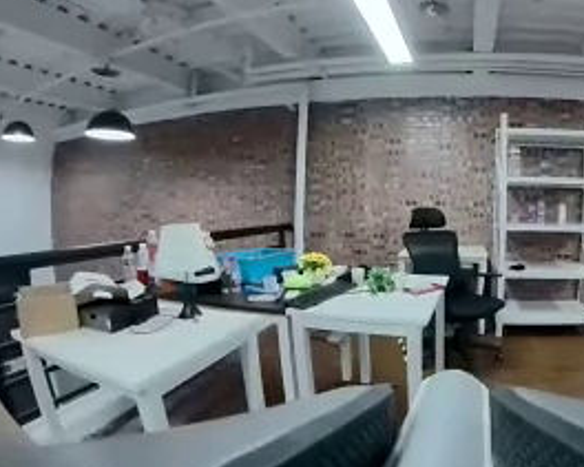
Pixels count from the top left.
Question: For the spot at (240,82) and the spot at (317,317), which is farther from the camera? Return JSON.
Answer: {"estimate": "spot at (240,82)"}

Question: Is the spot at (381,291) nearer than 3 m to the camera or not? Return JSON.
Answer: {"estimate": true}

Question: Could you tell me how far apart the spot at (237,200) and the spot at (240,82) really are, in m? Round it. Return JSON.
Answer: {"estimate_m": 1.5}

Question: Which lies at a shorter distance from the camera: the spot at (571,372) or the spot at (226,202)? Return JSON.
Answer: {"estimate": "spot at (571,372)"}

